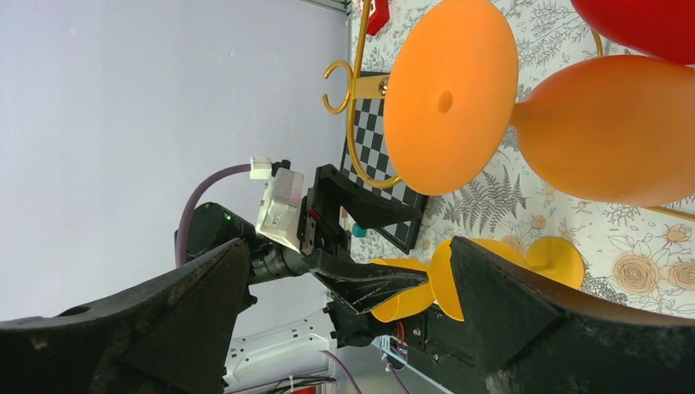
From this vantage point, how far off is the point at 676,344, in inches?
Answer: 1.8
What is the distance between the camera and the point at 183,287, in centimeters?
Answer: 9.3
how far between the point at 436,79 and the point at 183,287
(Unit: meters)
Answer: 0.119
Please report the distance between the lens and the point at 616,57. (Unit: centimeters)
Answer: 18.0
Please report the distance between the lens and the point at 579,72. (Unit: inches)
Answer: 7.0
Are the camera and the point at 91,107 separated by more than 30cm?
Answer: yes
